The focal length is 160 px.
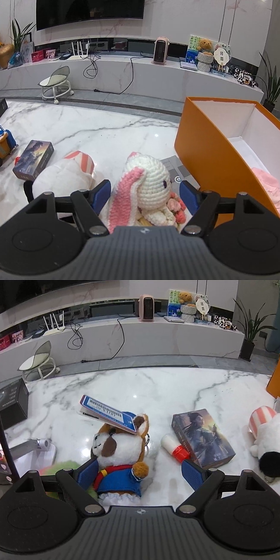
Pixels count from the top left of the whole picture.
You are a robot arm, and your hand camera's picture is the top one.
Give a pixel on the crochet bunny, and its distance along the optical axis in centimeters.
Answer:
(148,183), 14.9 centimeters

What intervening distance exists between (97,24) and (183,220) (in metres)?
1.736

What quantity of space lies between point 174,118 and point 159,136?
0.862m

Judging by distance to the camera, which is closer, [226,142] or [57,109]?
[226,142]

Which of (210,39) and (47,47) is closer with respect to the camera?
(210,39)

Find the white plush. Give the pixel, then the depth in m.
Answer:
(62, 176), 0.186 m

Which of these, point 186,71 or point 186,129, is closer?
point 186,129

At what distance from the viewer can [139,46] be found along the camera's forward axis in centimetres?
143.3

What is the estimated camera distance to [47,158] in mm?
284

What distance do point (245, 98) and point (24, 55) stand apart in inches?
101.56

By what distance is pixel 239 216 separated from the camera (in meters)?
0.059

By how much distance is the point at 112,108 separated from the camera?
4.084ft

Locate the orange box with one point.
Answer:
[204,150]

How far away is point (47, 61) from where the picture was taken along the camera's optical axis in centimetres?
138.9

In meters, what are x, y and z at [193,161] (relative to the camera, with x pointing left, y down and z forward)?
(-0.091, 0.037, 0.267)

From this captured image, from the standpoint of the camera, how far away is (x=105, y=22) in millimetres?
1256

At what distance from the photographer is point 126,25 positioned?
1257mm

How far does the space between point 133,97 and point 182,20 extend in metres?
0.871

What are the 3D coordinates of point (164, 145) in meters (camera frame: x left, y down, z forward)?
(-0.052, 0.012, 0.346)

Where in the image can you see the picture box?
[34,159]

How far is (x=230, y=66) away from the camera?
1.313 metres
